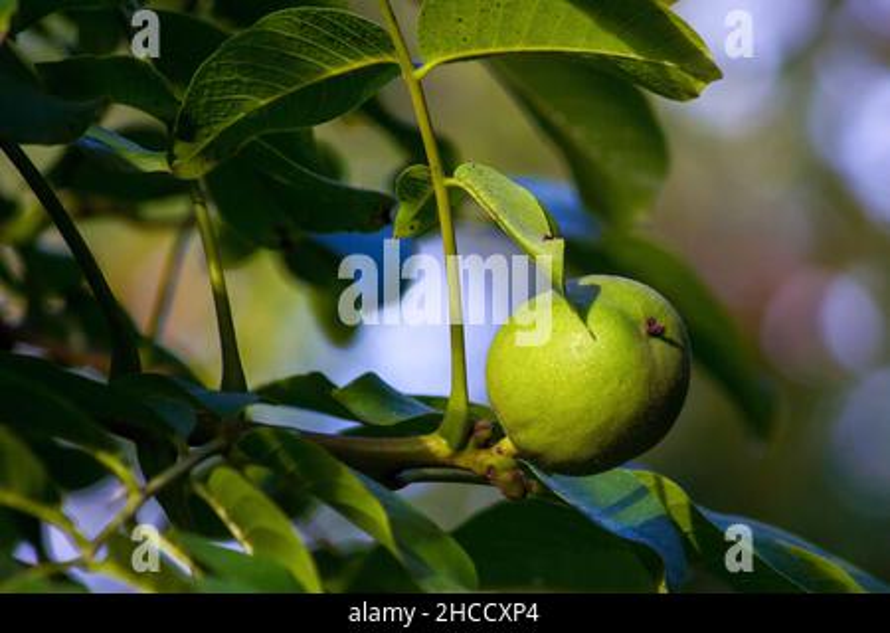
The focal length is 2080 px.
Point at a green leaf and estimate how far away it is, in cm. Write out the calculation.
Location: (366, 509)
Edges: (256, 432), (475, 584)
Apparent size = sqrt((475 - 256)^2 + (584 - 432)^2) = 267 px
True size ≈ 5.8 cm
Depth = focal length * true size / apparent size = 2080 * 5.8 / 267 = 45.2 cm
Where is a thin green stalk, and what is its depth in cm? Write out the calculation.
Location: (220, 297)
Edges: (196, 182), (238, 390)
Apparent size = sqrt((238 - 196)^2 + (390 - 182)^2) = 212 px
True size ≈ 5.2 cm
Depth = focal length * true size / apparent size = 2080 * 5.2 / 212 = 51.0 cm
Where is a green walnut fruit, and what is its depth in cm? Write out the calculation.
Location: (590, 374)
Edges: (505, 432), (677, 315)
Apparent size = sqrt((677 - 505)^2 + (432 - 315)^2) = 208 px
True size ≈ 4.7 cm
Depth = focal length * true size / apparent size = 2080 * 4.7 / 208 = 47.0 cm
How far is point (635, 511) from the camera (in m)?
0.49
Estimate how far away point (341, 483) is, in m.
0.45
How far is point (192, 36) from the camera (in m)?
0.54
